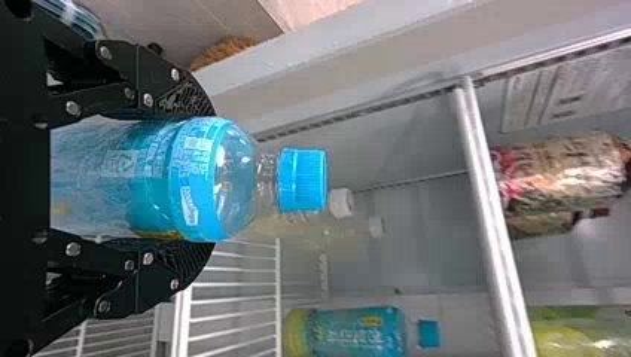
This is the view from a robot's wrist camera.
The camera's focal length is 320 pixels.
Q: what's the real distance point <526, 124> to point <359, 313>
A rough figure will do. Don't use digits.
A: three hundred twelve millimetres
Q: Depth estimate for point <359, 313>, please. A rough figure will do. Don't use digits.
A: four hundred nineteen millimetres
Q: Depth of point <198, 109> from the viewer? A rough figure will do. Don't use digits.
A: one hundred seventy-one millimetres
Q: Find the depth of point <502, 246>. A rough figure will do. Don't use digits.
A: two hundred thirteen millimetres
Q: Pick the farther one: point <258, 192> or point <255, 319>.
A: point <255, 319>
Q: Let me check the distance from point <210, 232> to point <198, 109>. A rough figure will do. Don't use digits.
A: sixty-seven millimetres
